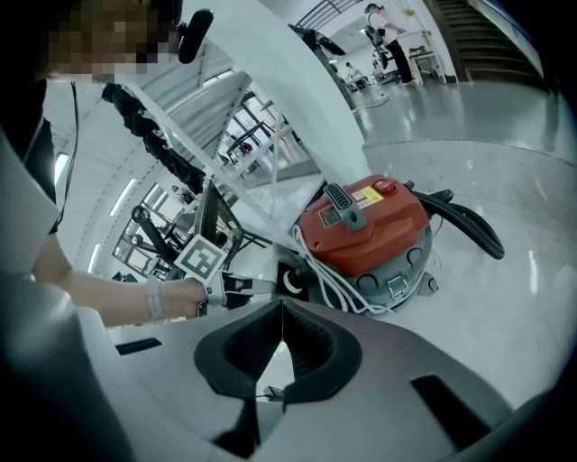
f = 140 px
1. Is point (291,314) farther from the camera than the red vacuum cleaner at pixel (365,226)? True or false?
false
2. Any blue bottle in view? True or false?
false
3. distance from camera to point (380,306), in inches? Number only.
9.3
